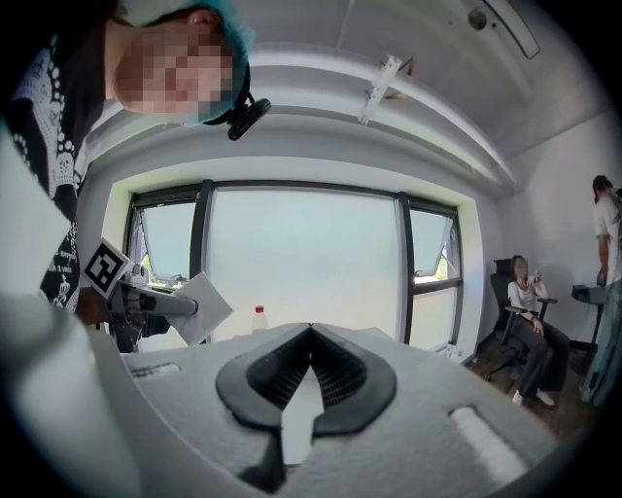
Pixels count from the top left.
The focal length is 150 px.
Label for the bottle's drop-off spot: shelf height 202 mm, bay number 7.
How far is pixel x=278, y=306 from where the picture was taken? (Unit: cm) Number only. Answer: 103.8
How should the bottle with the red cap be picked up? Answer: Grip it gently around its body and keep it upright so that it doesn't tip or spill.
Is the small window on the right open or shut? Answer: Tilted open
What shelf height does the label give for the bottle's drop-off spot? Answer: The label gives a shelf height of 202 mm.
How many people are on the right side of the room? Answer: There are two people on the right side of the room.
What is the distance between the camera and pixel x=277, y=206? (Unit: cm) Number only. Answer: 110.6
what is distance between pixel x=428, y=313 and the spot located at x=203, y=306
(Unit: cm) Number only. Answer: 182.3
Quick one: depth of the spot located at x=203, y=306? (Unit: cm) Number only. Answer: 19.6
